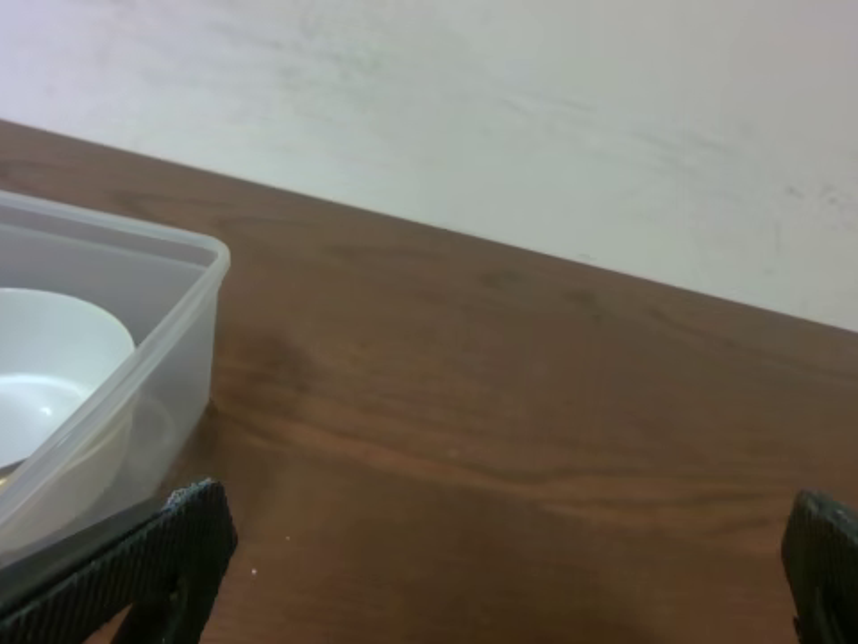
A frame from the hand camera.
How far in front of the end effector tip, along its axis, is the container seen at column 13, row 240?
A) 193 mm B) 129 mm C) 288 mm

A

Depth of the white bowl seen at column 29, row 346 from the viewer?
A) 525 mm B) 2029 mm C) 1032 mm D) 267 mm

D

How much lateral travel brings the tool tip in line with the container seen at column 13, row 240?
A) left 234 mm B) right 234 mm

A

how far left-right is the white bowl seen at column 29, row 346 relative to the hand
A) left 219 mm B) right 219 mm

A

